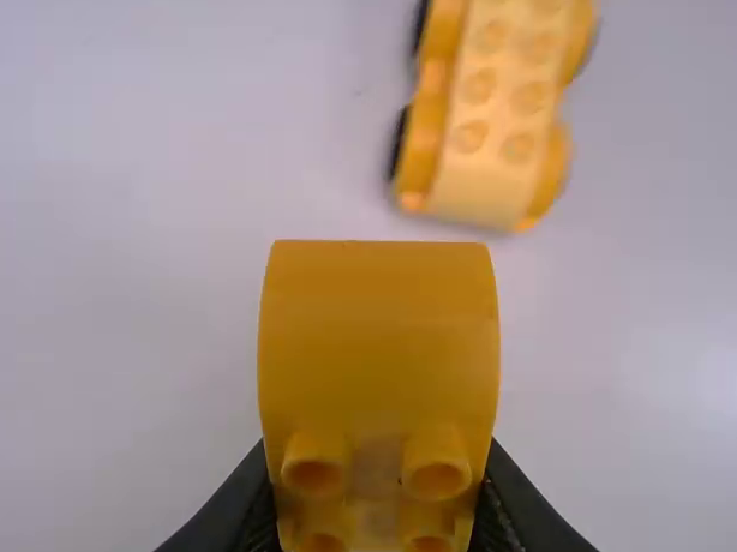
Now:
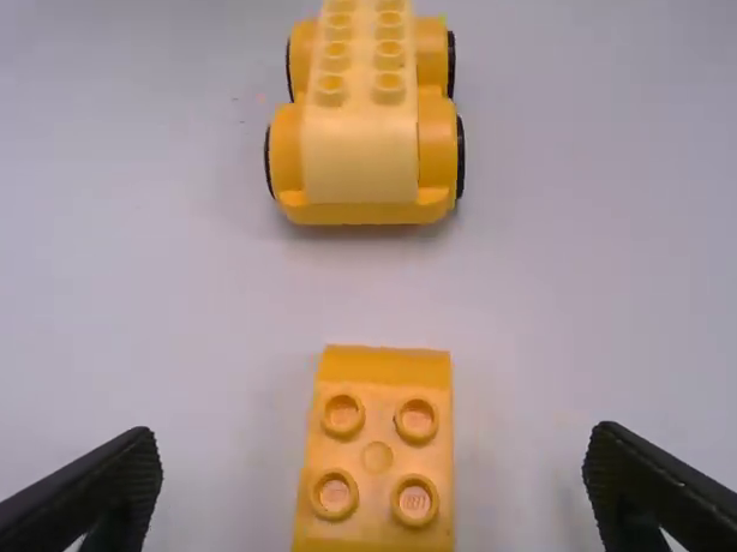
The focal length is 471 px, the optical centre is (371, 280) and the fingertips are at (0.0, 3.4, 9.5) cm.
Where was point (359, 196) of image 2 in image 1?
[468, 218]
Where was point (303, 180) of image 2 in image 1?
[427, 195]
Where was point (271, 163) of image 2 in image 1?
[400, 171]
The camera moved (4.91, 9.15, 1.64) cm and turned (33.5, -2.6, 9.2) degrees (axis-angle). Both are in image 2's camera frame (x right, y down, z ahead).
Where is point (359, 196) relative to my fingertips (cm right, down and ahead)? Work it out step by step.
In image 1: (468, 218)
Lens distortion: small
Without the rotation = (468, 218) rotated by (-33.5, 2.6, -9.2) degrees = (513, 490)
Parallax in y = 490 - 196 = 294 px
Pixels from centre = 490 - 280 = 210 px
Depth = (focal length * move down - pixels from centre * move ahead) / parallax = (471 * 9.15 - 210 * 1.64) / 294 = (4309.65 - 344.4) / 294 = 3965.25 / 294 = 13.5 cm
Right of the camera = (x - centre x) * depth / focal length = (359 - 371) * 13.5 / 471 = -0.3 cm
Down from the camera = (y - centre y) * depth / focal length = (196 - 280) * 13.5 / 471 = -2.4 cm
Offset = (right, down, depth) - fingertips = (-0.3, -2.4, 13.5) - (0.0, 3.4, 9.5) = (-0.3, -5.8, 4.0) cm
If I closed now, would that point be between the fingertips? no
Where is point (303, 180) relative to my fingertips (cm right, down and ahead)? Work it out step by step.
In image 1: (427, 195)
Lens distortion: small
Without the rotation = (427, 195) rotated by (-33.5, 2.6, -9.2) degrees = (462, 471)
Parallax in y = 471 - 180 = 291 px
Pixels from centre = 471 - 280 = 191 px
Depth = (focal length * move down - pixels from centre * move ahead) / parallax = (471 * 9.15 - 191 * 1.64) / 291 = (4309.65 - 313.24) / 291 = 3996.41 / 291 = 13.7 cm
Right of the camera = (x - centre x) * depth / focal length = (303 - 371) * 13.7 / 471 = -2.0 cm
Down from the camera = (y - centre y) * depth / focal length = (180 - 280) * 13.7 / 471 = -2.9 cm
Offset = (right, down, depth) - fingertips = (-2.0, -2.9, 13.7) - (0.0, 3.4, 9.5) = (-2.0, -6.3, 4.2) cm
If I closed now, would that point be between the fingertips? no
